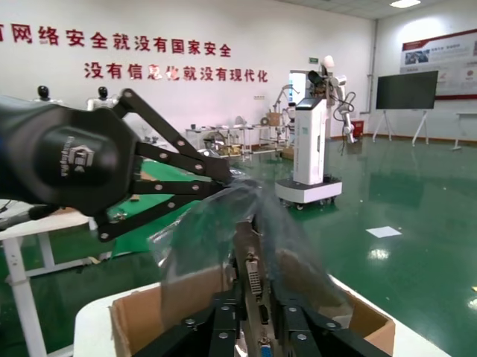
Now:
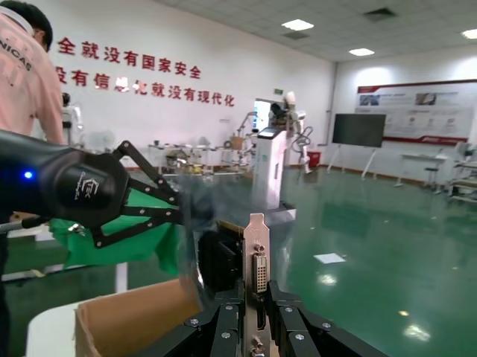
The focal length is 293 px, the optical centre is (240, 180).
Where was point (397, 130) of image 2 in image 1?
[452, 87]
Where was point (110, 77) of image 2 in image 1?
[143, 66]
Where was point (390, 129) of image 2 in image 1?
[444, 86]
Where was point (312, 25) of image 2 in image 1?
out of view
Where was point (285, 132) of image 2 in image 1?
[326, 101]
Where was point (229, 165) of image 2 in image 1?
[267, 143]
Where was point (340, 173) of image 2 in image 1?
[387, 141]
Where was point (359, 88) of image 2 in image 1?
[404, 44]
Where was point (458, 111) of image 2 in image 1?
out of view
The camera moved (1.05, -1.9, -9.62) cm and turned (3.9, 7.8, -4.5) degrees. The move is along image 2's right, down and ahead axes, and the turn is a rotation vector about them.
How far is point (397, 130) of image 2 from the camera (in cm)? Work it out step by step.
Same point in image 1: (452, 87)
Lens distortion: small
With the camera's turn undone = (452, 87) rotated by (-3.9, -7.8, 4.5) degrees = (399, 129)
Disparity in x = 399 - 397 = 2 px, too small to triangulate
Depth ≈ 704.9 cm
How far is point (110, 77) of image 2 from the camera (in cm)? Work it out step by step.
Same point in image 1: (143, 66)
Lens distortion: small
With the camera's turn undone = (143, 66) rotated by (-3.9, -7.8, 4.5) degrees = (109, 74)
Disparity in y = 74 - 77 = -3 px, too small to triangulate
Depth ≈ 550.4 cm
